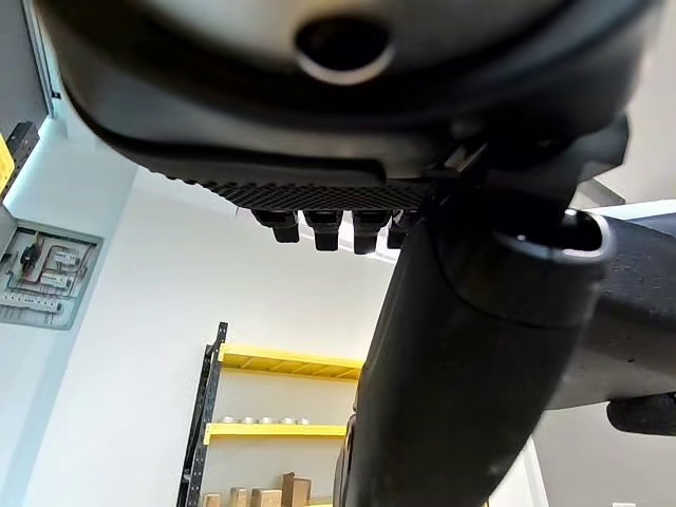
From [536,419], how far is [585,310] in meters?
0.03

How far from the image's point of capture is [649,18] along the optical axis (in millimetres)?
41

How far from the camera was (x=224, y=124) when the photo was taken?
0.06 m

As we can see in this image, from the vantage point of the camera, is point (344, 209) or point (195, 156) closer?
point (195, 156)

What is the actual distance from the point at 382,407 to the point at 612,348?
8.0 centimetres

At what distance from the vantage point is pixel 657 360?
0.11m

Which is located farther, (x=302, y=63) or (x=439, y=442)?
(x=439, y=442)

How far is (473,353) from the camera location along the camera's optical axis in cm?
6.5

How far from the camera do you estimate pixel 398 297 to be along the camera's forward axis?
76 millimetres

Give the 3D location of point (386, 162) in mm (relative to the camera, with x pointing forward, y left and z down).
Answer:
(61, -6, -20)

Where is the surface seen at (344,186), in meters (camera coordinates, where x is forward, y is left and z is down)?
(0.069, 0.002, -0.017)

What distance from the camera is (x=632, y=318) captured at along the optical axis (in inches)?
3.82

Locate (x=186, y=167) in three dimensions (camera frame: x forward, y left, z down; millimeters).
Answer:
(62, 32, -19)

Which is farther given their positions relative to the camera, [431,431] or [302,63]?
[431,431]

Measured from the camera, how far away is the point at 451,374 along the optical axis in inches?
2.71

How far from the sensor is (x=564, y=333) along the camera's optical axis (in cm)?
6.2

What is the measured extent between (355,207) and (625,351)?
0.10 m

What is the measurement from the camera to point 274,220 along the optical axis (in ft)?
0.38

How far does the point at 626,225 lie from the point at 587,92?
6.1cm

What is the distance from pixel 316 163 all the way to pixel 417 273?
0.03m
